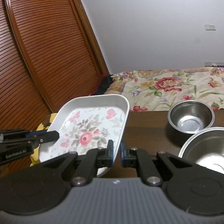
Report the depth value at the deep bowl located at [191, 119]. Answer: ~0.301 m
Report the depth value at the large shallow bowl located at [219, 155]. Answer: ~0.185 m
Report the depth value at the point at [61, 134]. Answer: ~0.207 m
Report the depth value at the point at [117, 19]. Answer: ~1.643 m
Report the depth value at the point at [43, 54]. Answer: ~0.754 m
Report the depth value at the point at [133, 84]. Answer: ~1.184 m
